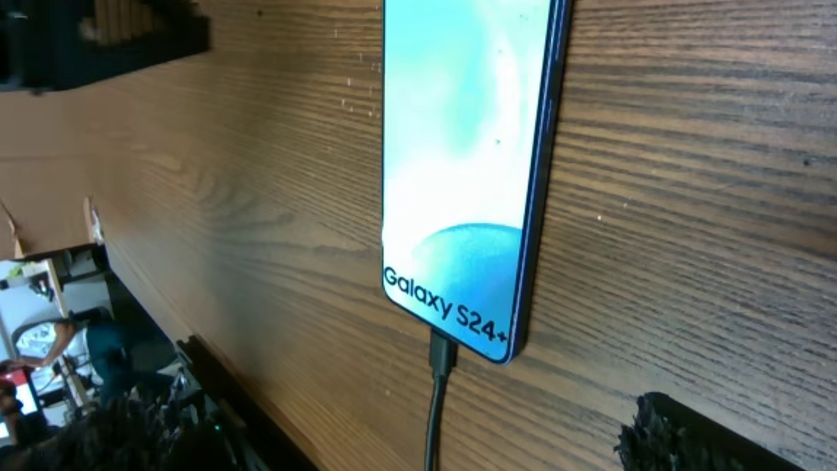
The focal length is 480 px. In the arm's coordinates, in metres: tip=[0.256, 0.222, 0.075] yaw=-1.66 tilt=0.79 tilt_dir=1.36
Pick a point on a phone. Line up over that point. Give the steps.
Phone: at (474, 31)
Going straight down, the gripper lands at: (598, 287)
Gap right in the image ≈ -0.049 m
Gap up in the image ≈ 0.078 m
Image right, in the arm's axes = (cos(yaw), sin(yaw)) = (cos(-1.66), sin(-1.66)) = (-0.089, -0.996)
Image up, in the arm's axes = (-sin(yaw), cos(yaw)) = (0.996, -0.089)
Move = gap right · image right + gap up · image up = -0.049 · (-0.089, -0.996) + 0.078 · (0.996, -0.089) = (0.082, 0.042) m
Goal = tip + move = (0.256, 0.222) + (0.082, 0.042) = (0.338, 0.264) m
Length of the move = √(0.082² + 0.042²) = 0.092 m
Lined up before moving (within 0.02 m)? 0.092 ≥ 0.02, so no
